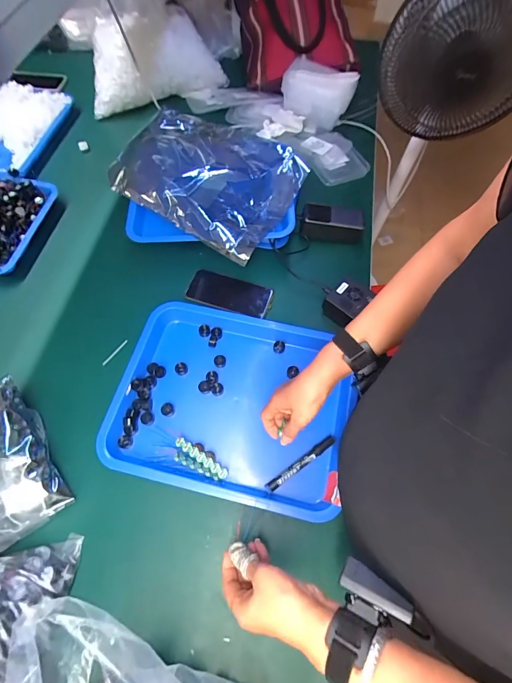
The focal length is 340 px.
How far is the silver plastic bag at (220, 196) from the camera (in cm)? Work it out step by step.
Endpoints: (139, 132), (284, 217)
Physical size: about 32.8 cm
Size in pixels = sqrt((284 - 139)^2 + (217 - 132)^2) = 168 px
Distance from the camera = focal length * physical size / size in pixels = 340 * 32.8 / 168 = 66.4 cm
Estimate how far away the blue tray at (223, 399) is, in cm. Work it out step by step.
Endpoints: (96, 440), (340, 504)
Physical size: about 41.5 cm
Size in pixels = sqrt((340 - 96)^2 + (504 - 440)^2) = 252 px
Distance from the camera = focal length * physical size / size in pixels = 340 * 41.5 / 252 = 56.0 cm
